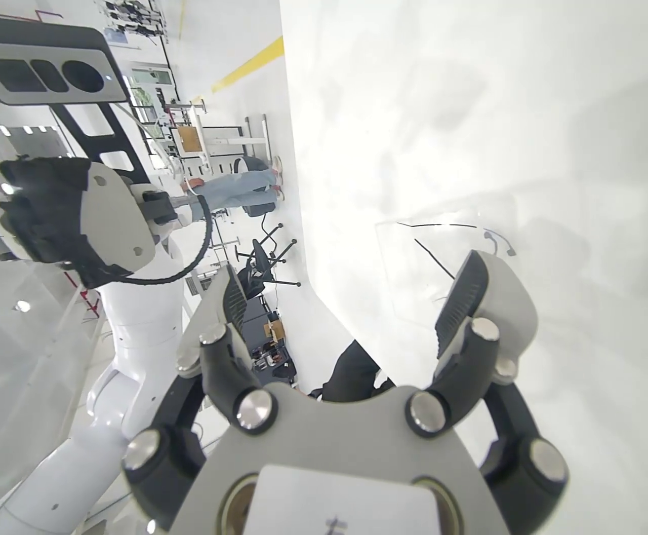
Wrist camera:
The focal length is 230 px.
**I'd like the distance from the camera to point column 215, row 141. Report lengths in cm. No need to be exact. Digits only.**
234

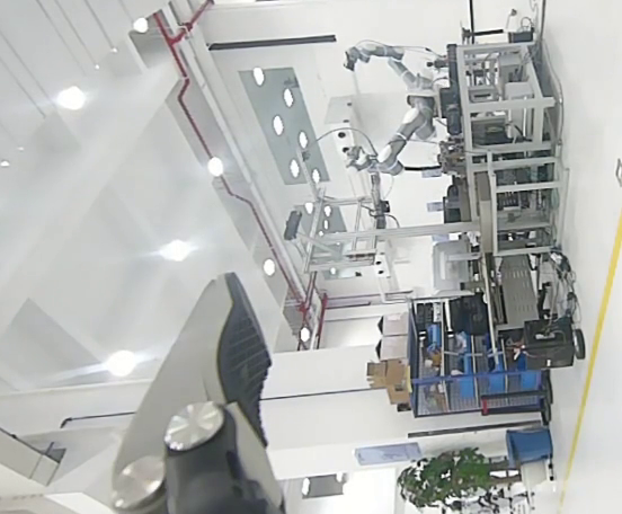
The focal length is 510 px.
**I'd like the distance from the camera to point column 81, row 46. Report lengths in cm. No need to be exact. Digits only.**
361

